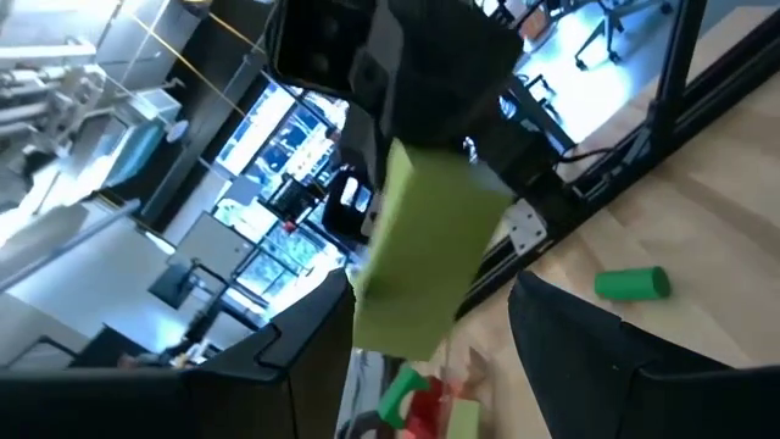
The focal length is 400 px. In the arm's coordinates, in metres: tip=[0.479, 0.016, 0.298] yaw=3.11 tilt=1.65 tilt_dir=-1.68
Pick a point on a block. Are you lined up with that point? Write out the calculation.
Block: at (425, 244)
Where the gripper would land if it went straight down: (430, 292)
Offset right in the image ≈ 0.009 m
Offset up in the image ≈ 0.002 m
Image right, in the arm's axes = (cos(yaw), sin(yaw)) = (cos(3.11), sin(3.11)) = (-1.000, 0.032)
Image up, in the arm's axes = (-sin(yaw), cos(yaw)) = (-0.032, -1.000)
Move = offset right × image right + offset up × image up = 0.009 × (-1.000, 0.032) + 0.002 × (-0.032, -1.000) = (-0.009, -0.002) m
Target = tip + move = (0.479, 0.016) + (-0.009, -0.002) = (0.470, 0.014) m
Distance to move = √((-0.009)² + (-0.002)²) = 0.009 m
Lined up (within 0.02 m)? 0.009 < 0.02, so yes
